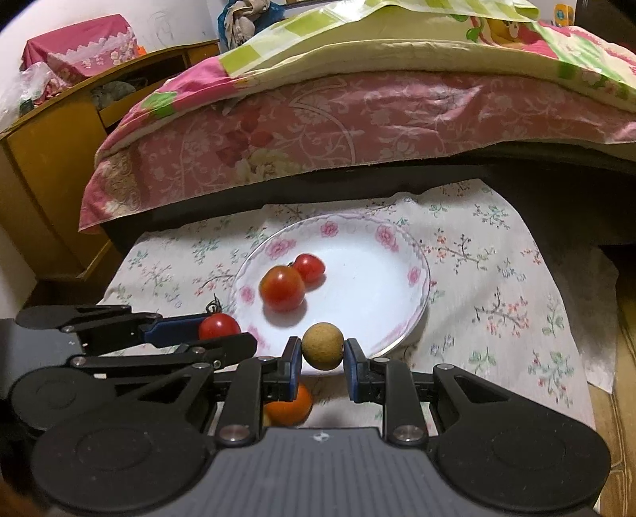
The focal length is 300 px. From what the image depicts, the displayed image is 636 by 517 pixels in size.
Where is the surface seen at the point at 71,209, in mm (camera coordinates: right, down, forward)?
(-745, -198, 628)

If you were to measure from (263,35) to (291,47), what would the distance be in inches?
3.02

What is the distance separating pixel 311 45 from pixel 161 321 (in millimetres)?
351

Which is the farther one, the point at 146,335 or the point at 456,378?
the point at 146,335

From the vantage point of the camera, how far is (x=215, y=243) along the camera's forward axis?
39.6cm

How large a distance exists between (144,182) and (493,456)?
0.513 metres

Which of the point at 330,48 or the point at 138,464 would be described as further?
the point at 330,48

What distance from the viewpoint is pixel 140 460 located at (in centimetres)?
4.0

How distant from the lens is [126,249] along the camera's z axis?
1.593 ft

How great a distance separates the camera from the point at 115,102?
2.323 ft

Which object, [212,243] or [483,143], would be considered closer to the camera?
[483,143]

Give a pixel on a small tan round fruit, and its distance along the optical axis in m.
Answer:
(322, 347), 0.138 m

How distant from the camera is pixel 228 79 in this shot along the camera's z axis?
0.986 ft

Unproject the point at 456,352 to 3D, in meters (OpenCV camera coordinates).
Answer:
(0.111, 0.063, 0.222)

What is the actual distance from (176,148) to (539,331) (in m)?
0.492

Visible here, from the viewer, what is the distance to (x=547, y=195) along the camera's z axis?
1.088ft

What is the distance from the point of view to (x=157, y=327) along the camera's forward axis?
166mm

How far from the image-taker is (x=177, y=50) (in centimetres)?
92.1
